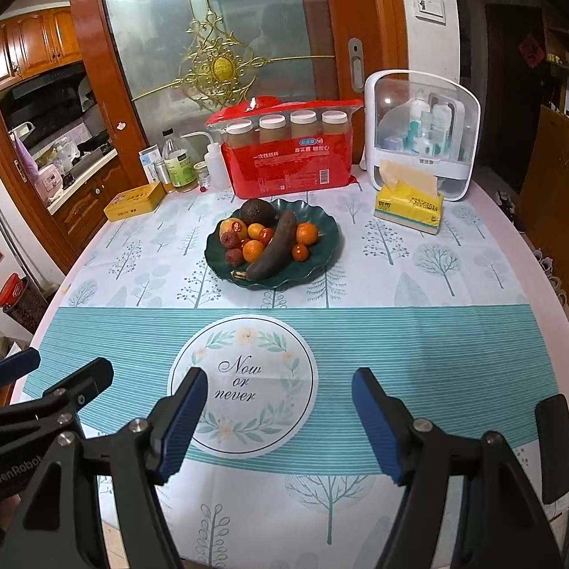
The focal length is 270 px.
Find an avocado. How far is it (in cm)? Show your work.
Pixel: (255, 210)
Opposite edges: (240, 212), (275, 213)
Size in the image = sqrt((275 - 240)**2 + (213 - 212)**2) = 35 px
True size ~ 6.7 cm
Distance = focal length * true size / size in the image = 270 * 6.7 / 35 = 51.7 cm
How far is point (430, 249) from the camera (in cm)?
43.2
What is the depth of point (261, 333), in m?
0.374
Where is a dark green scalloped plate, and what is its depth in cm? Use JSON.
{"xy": [296, 273], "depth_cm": 42.7}
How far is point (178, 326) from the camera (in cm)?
40.2
